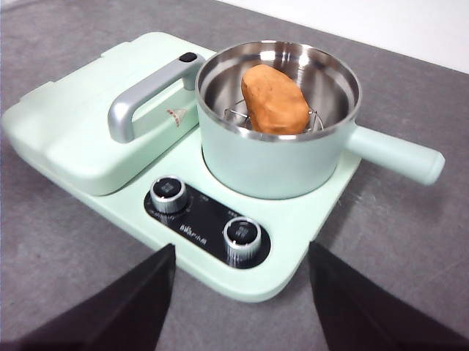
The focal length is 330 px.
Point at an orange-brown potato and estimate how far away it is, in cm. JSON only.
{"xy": [275, 99], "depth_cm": 31.1}
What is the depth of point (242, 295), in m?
0.271
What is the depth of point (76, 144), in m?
0.334
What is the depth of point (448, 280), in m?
0.338
